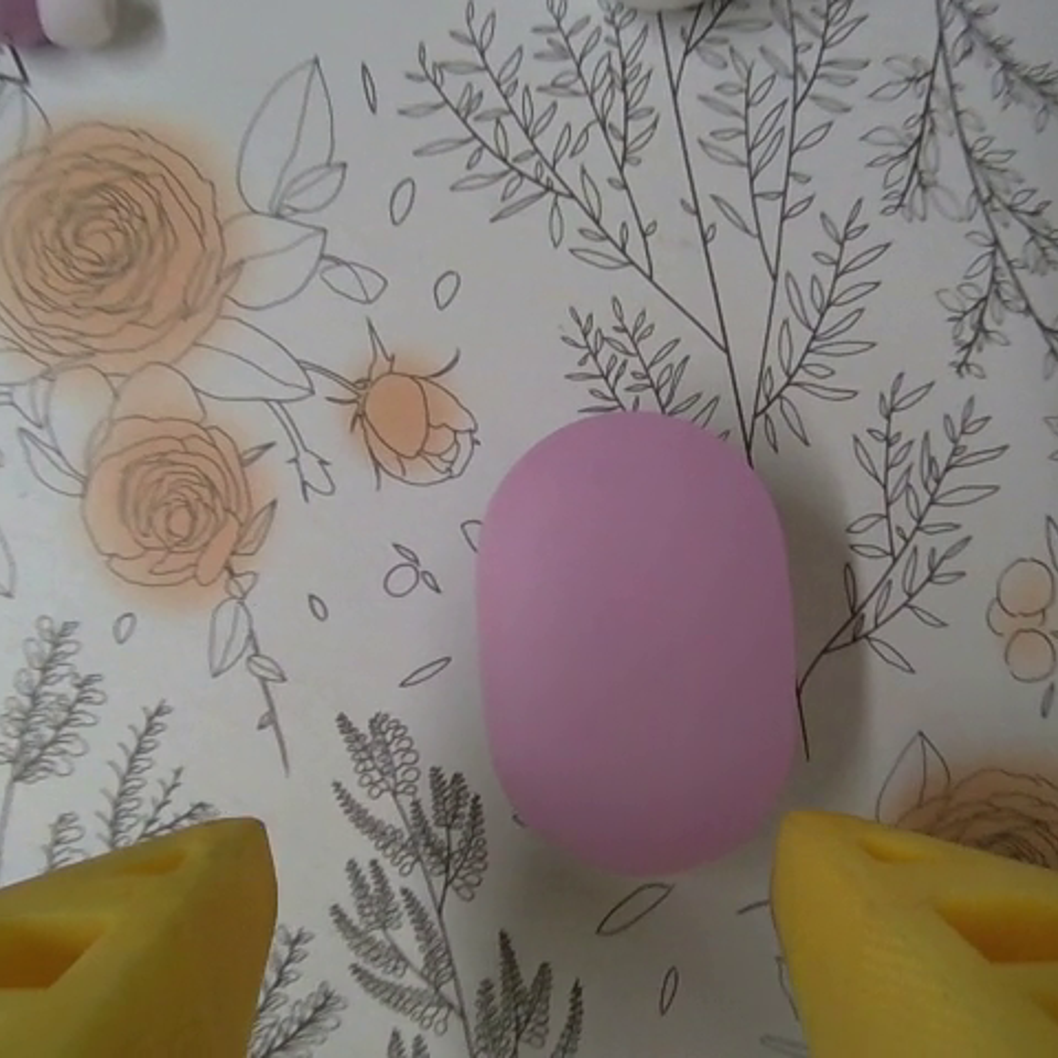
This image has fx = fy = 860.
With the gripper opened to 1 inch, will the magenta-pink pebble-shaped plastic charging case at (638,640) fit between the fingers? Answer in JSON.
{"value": false}
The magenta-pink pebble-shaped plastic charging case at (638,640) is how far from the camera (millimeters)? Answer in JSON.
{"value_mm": 109}
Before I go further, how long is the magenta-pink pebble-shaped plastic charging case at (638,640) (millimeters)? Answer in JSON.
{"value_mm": 60}
